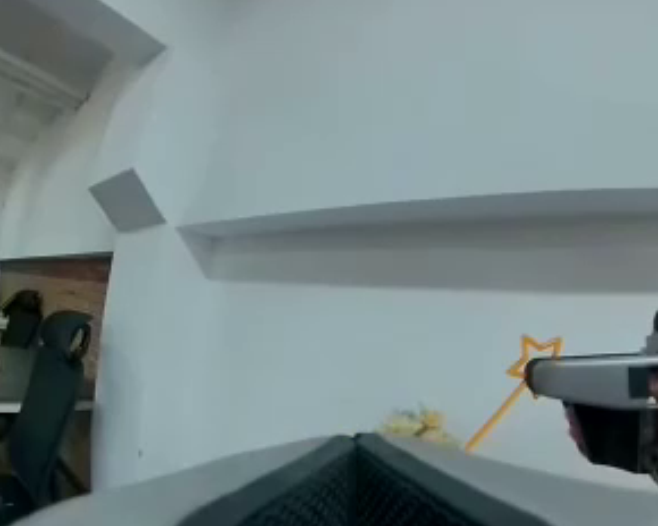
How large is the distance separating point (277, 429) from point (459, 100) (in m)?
0.94

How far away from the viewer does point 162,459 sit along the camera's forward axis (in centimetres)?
99.0

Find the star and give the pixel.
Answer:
(541,350)

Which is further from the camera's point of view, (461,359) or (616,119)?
(461,359)

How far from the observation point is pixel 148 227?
1156 mm

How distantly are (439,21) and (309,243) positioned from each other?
677mm

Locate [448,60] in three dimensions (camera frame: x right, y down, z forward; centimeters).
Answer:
(25.8, -45.8, 67.6)

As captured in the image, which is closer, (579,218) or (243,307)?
(579,218)

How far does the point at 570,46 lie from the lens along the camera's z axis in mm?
529

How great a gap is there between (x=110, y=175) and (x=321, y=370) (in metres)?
0.97

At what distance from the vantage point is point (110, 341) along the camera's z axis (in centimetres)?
117.7

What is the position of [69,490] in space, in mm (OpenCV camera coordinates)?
(-1603, 1353, 1577)

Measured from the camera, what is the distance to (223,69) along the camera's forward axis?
1.19 meters

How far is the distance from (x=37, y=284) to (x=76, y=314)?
8.003ft

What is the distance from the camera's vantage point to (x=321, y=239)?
37.76 inches

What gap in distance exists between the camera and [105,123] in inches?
80.83

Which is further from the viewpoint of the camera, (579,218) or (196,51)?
(196,51)

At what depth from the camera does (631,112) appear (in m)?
0.45
